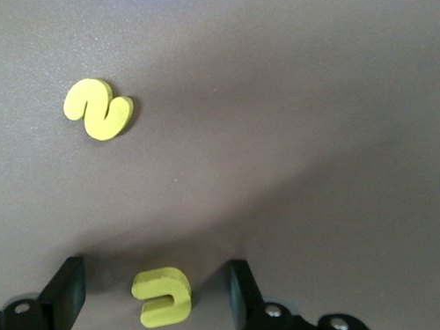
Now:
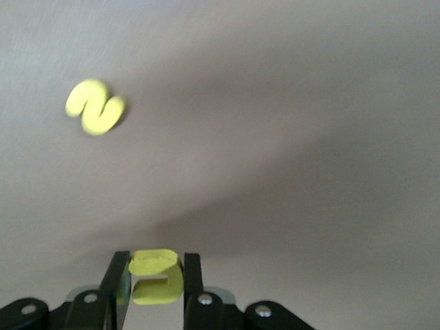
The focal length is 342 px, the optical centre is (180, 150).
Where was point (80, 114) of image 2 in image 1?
[81, 119]
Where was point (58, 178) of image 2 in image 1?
[63, 198]
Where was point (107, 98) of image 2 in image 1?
[111, 97]
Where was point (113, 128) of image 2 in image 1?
[121, 133]
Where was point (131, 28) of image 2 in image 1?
[132, 13]
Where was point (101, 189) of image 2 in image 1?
[114, 207]
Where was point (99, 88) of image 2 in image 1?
[101, 87]
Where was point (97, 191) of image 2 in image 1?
[109, 210]
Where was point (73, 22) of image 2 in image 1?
[65, 14]
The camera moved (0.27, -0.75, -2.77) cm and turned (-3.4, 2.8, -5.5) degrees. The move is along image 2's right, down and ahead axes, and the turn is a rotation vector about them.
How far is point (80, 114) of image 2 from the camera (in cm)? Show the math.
Match in image 1: (81, 119)
Lens distortion: small
With the camera's turn undone = (81, 119) rotated by (3.4, -2.8, 5.5) degrees = (66, 87)
Shift in y = 87 - 114 = -27 px
Pixels from centre = 87 - 150 = -63 px
Depth = (focal length × move down - pixels from centre × move ahead) / shift = (342 × (-0.75) - (-63) × (-2.77)) / (-27) = (-256.5 - 174.51) / (-27) = -431.01 / (-27) = 16.0 cm
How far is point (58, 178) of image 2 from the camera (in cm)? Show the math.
Match in image 1: (63, 198)
Lens distortion: small
With the camera's turn undone = (63, 198) rotated by (3.4, -2.8, 5.5) degrees = (42, 166)
Shift in x = 42 - 58 = -16 px
Pixels from centre = 42 - 180 = -138 px
Depth = (focal length × move right - pixels from centre × move ahead) / shift = (342 × 0.27 - (-138) × (-2.77)) / (-16) = (92.34 - 382.26) / (-16) = -289.92 / (-16) = 18.1 cm
